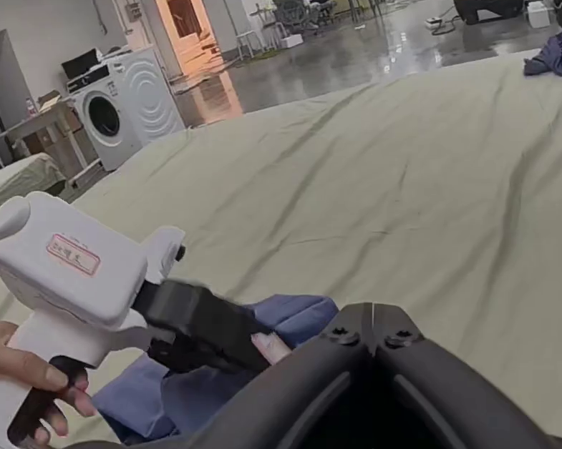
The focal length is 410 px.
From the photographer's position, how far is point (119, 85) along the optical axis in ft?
9.333

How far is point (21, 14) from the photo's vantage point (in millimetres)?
6010

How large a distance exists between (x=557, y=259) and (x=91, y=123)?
136.21 inches

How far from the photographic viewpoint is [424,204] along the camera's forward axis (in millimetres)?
538

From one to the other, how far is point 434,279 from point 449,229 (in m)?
0.090

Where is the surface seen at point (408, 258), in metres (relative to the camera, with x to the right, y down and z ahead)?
(0.147, 0.043, 0.462)

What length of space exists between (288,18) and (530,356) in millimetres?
7053

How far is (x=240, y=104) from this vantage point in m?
3.922

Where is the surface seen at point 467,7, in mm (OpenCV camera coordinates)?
(1834, -2164, 3360)

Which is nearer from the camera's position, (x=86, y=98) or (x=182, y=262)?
(x=182, y=262)

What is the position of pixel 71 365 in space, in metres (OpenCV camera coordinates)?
(-0.147, 0.101, 0.256)

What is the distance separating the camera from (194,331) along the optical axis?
280 mm

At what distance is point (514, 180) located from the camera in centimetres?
49.0

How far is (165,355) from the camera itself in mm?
307

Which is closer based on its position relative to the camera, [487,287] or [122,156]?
[487,287]

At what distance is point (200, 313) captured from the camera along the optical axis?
0.949 ft

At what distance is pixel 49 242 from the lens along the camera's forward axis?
10.00 inches

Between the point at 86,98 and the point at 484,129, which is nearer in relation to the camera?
the point at 484,129

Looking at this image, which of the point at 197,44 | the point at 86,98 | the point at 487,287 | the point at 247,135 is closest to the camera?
the point at 487,287

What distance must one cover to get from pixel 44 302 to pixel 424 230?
0.418 meters

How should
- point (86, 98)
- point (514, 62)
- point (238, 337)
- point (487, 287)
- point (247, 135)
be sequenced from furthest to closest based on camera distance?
point (86, 98)
point (247, 135)
point (514, 62)
point (487, 287)
point (238, 337)

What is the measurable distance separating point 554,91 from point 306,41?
6262 millimetres

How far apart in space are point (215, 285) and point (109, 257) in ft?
1.011
